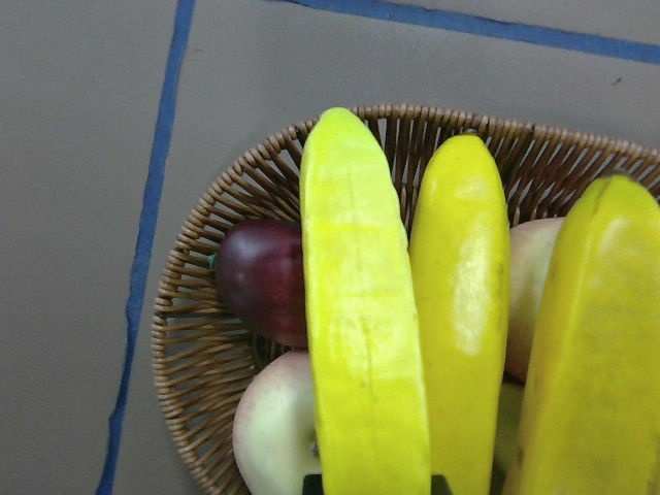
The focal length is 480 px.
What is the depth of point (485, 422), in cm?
17.0
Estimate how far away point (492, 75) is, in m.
0.26
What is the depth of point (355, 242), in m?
0.12
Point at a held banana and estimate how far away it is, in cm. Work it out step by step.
Pixel: (361, 340)
Edges: (306, 308), (414, 298)
Size in the image = √((414 - 306)² + (308 - 298)²) = 108 px
Actual size ≈ 2.8 cm
Distance from the camera = focal length · actual size / size in the image = 480 · 2.8 / 108 = 12.4 cm
